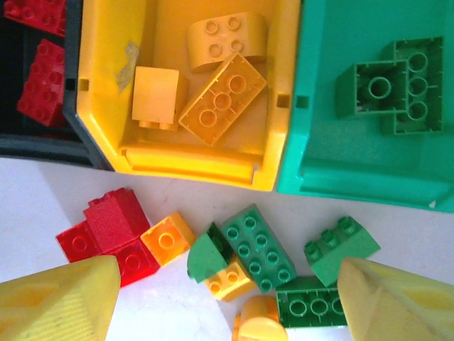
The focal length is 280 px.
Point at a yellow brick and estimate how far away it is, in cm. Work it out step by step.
Location: (159, 97)
Endpoints: (157, 128), (162, 69)
Apparent span = sqrt((162 - 157)^2 + (128 - 69)^2) = 59 px
Real span ≈ 4.4 cm
Distance = focal length * real span / apparent span = 280 * 4.4 / 59 = 20.9 cm
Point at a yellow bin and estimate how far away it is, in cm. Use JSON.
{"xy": [125, 32], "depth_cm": 18.2}
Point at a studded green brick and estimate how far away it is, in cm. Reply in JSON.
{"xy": [308, 305], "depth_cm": 21.9}
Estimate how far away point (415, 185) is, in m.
0.175
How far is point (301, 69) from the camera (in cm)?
14.3
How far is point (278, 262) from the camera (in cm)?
21.5
